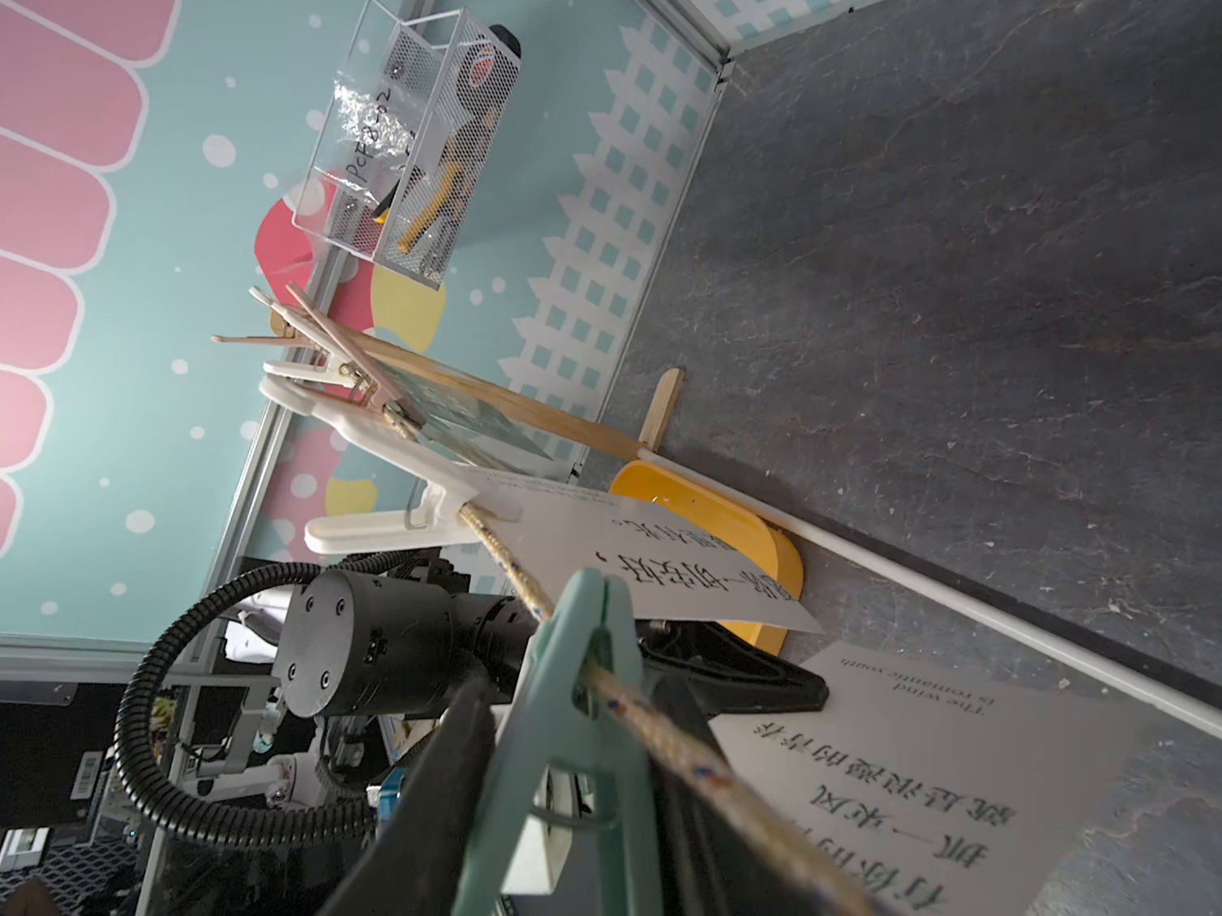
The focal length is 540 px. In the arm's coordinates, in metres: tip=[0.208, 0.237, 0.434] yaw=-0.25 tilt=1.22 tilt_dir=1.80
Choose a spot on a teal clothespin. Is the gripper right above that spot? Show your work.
Teal clothespin: pixel (563, 735)
Spot straight below the gripper: (1133, 747)
Offset right in the picture ≈ 0.011 m (measured in the arm's xy plane; from this camera angle, the point appears left of the landing spot)
Offset up in the picture ≈ -0.001 m
Picture right, in the arm's axes = (cos(yaw), sin(yaw)) = (cos(-0.25), sin(-0.25)) = (0.969, -0.247)
Picture up, in the arm's axes = (-sin(yaw), cos(yaw)) = (0.247, 0.969)
Move = offset right × picture right + offset up × picture up = 0.011 × (0.969, -0.247) + (-0.001) × (0.247, 0.969) = (0.010, -0.004) m
Goal = tip + move = (0.208, 0.237) + (0.010, -0.004) = (0.218, 0.233) m
Length of the move = √(0.010² + (-0.004)²) = 0.011 m
Lined up (within 0.02 m)? 0.011 < 0.02, so yes
